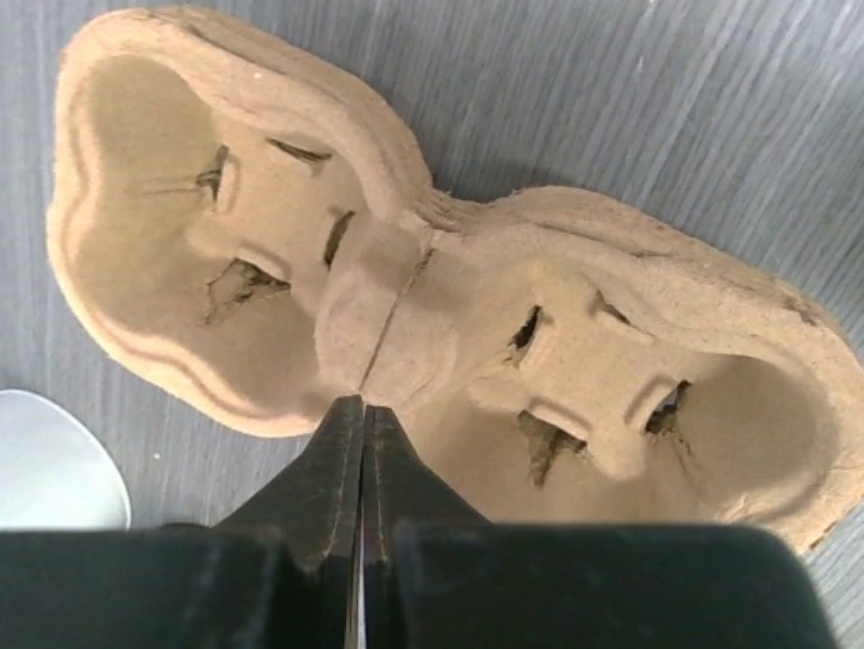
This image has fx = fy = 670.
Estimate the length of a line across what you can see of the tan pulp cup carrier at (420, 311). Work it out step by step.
Physical span ≈ 20.8 cm
Edges: (56, 138), (843, 514)
Span in pixels = √((843 - 56)² + (514 - 138)²) = 872 px
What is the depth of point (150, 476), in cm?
32.7
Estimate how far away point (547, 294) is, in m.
0.19
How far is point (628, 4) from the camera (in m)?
0.17
